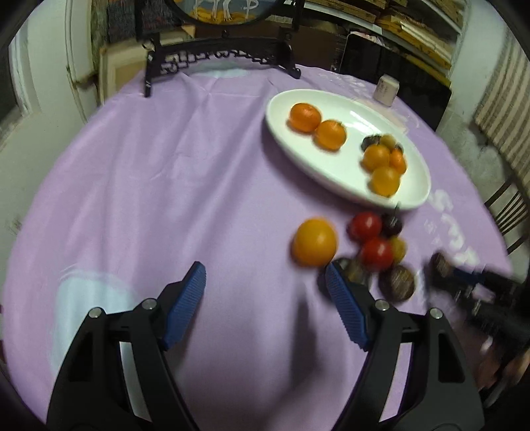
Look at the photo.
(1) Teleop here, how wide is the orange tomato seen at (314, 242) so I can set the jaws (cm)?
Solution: 3.7 cm
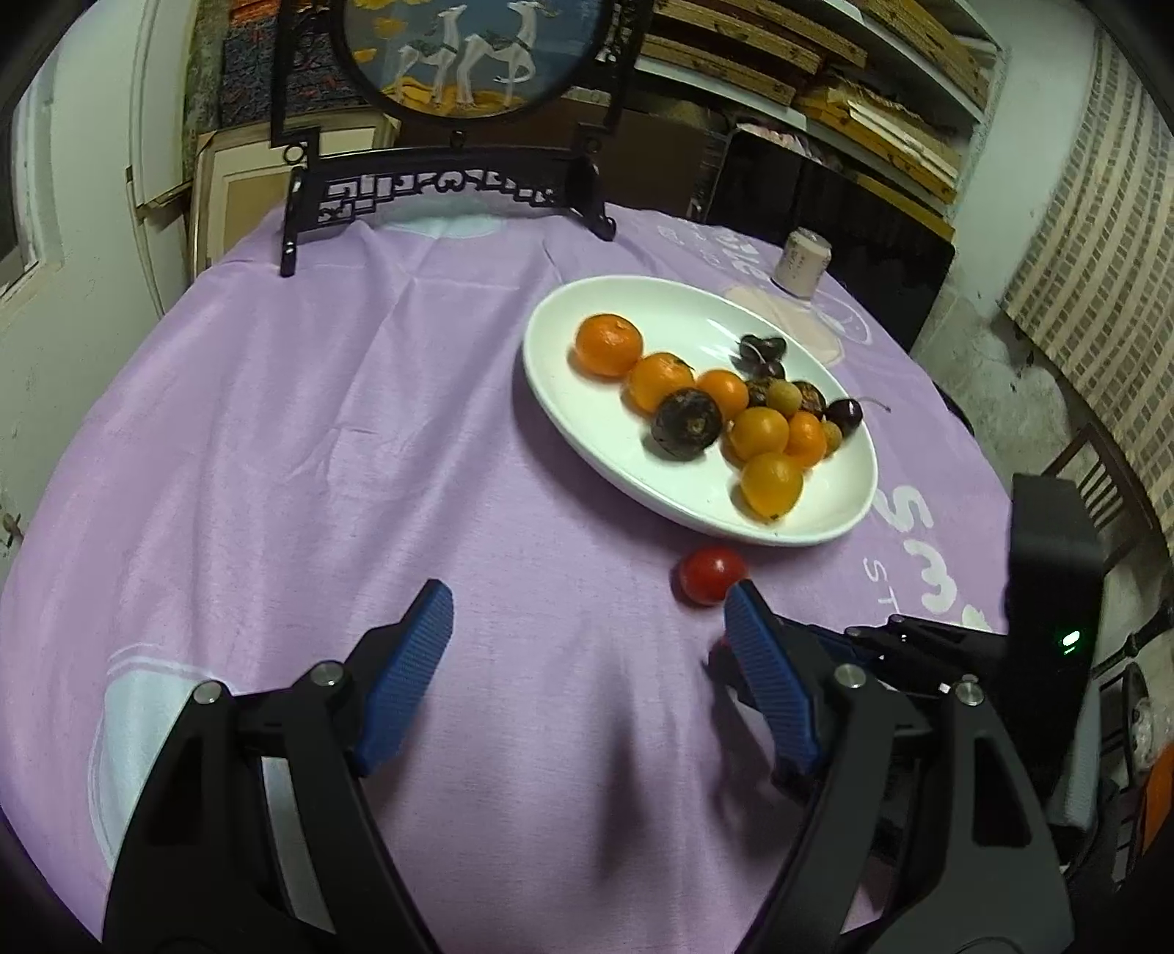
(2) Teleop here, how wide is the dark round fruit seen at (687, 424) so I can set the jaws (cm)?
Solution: 4.0 cm
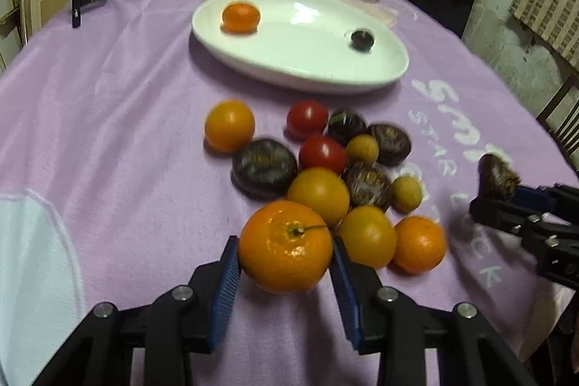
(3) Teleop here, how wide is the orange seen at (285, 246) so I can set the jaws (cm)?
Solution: 3.7 cm
